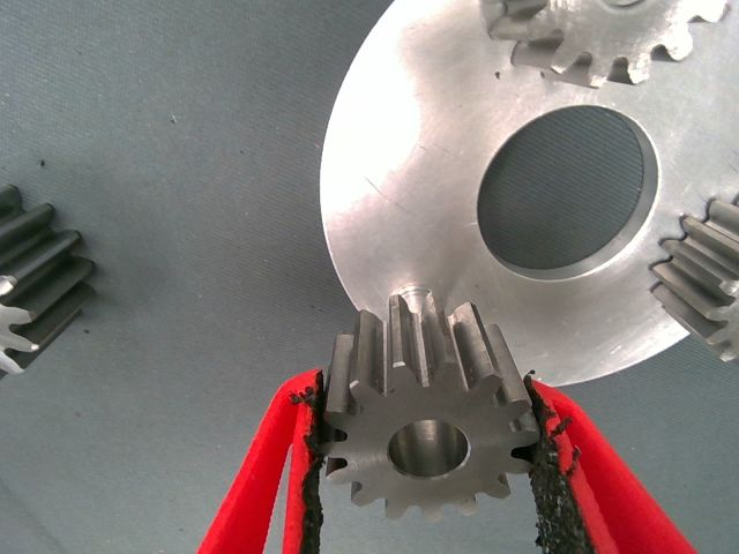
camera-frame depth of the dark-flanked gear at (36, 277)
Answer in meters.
0.123 m
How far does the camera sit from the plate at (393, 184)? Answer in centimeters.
12.4 cm
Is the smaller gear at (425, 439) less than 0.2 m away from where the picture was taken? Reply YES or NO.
YES
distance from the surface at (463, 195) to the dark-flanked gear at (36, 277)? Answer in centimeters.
12.0 cm
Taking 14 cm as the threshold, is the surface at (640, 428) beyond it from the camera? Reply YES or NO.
YES
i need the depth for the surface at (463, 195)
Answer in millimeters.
127 mm
